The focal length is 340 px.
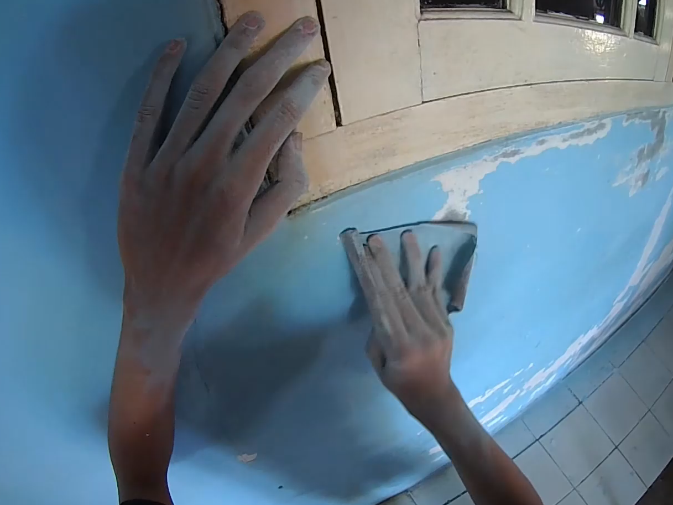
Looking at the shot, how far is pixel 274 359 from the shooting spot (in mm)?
304

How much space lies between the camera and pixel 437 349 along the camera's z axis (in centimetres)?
24.3

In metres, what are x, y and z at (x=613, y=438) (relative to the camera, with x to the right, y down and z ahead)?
(1.237, 0.837, 0.985)

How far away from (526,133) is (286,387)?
34.7 cm

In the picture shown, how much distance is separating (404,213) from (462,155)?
0.222ft

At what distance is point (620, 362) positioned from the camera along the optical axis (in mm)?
1246

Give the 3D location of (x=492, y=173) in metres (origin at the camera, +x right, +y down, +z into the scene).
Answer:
(0.136, -0.074, 0.275)

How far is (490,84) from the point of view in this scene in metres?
0.215

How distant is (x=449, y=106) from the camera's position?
22.1cm

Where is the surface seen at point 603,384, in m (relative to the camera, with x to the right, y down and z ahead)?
(1.292, 0.632, 1.192)

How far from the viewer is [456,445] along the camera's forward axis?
0.898ft

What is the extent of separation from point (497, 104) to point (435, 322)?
0.186 metres

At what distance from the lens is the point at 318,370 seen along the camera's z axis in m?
0.343

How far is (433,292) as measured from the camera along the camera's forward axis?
28.8 centimetres

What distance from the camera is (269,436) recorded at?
0.392m
